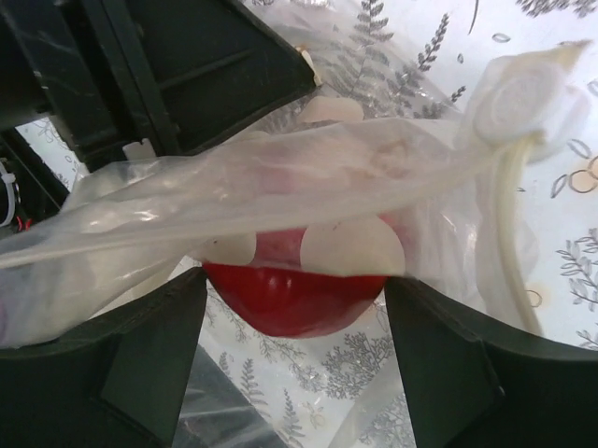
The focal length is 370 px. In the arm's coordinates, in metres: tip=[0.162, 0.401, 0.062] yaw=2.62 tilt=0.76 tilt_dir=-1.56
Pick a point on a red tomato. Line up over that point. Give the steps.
Red tomato: pixel (283, 302)
Spot straight below the gripper: (295, 275)
Gap right in the image ~ 0.010 m (measured in the arm's xy plane; from this camera angle, the point appears left of the landing spot)
Gap up in the image ~ 0.002 m
Image right, in the arm's axes = (cos(yaw), sin(yaw)) = (cos(2.62), sin(2.62)) = (-0.867, 0.498)
Image up, in the arm's axes = (-sin(yaw), cos(yaw)) = (-0.498, -0.867)
Move = gap right * image right + gap up * image up = 0.010 * (-0.867, 0.498) + 0.002 * (-0.498, -0.867) = (-0.010, 0.003) m
New position = tip + move = (0.162, 0.401) + (-0.010, 0.003) = (0.152, 0.404) m
Length of the move = sqrt((-0.010)**2 + 0.003**2) = 0.010 m
Lined up before the move (within 0.02 m)? 0.010 < 0.02, so yes
